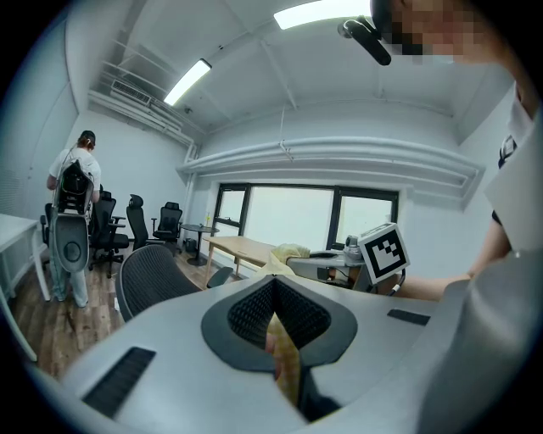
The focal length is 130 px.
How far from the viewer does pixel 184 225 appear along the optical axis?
240.2 cm

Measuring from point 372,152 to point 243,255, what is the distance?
182.8cm

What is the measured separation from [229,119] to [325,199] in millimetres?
2894

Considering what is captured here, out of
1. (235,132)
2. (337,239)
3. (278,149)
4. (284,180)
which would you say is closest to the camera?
(278,149)

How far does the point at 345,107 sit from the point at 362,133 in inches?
24.63

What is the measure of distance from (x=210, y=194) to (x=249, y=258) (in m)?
2.356

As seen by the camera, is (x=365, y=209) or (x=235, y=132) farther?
(x=235, y=132)

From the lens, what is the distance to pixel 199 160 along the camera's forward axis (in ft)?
7.752

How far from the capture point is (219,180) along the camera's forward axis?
9.381 ft

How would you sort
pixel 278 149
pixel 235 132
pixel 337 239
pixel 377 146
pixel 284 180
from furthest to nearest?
pixel 235 132, pixel 284 180, pixel 337 239, pixel 278 149, pixel 377 146

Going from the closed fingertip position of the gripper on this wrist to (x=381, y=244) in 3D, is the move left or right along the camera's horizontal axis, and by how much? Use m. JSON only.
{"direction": "right", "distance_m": 0.144}

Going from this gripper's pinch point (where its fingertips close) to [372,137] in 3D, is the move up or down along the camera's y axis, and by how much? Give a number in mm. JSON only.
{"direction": "up", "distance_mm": 882}

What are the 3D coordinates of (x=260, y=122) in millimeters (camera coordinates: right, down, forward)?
(-277, -1941, 2321)

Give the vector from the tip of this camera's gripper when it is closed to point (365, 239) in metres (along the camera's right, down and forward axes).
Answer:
(0.121, -0.019, 0.047)

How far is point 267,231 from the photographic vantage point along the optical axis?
2479 millimetres

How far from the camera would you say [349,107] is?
1547mm

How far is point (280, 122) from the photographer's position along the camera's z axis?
209.3 cm

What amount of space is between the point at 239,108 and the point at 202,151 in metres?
1.635

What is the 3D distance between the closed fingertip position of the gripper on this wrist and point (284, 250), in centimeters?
13.9

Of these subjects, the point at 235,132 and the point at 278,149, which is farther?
the point at 235,132

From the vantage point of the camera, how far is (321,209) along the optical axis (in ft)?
6.771

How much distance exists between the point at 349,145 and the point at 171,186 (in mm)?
3971

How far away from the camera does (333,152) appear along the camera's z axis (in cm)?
138.5

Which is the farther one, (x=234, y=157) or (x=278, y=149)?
(x=234, y=157)

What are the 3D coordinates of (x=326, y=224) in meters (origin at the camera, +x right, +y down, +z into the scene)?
(0.859, 0.144, 1.996)

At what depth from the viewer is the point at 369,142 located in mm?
1062

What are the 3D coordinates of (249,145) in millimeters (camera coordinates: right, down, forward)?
(-466, -1393, 2336)
